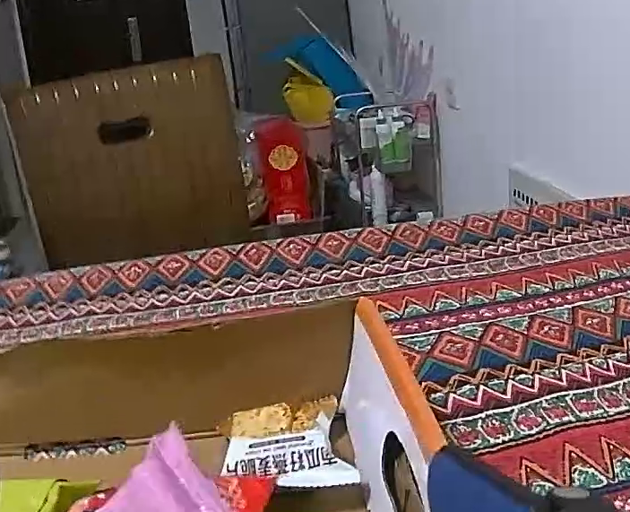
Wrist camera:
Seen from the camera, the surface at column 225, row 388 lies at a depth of 0.337 m.
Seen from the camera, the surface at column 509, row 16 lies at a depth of 1.411 m.
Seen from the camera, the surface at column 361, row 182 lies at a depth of 2.095 m.
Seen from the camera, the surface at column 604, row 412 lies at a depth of 0.337 m.
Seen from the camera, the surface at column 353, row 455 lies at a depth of 0.318 m.
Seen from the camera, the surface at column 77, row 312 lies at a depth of 0.524 m.
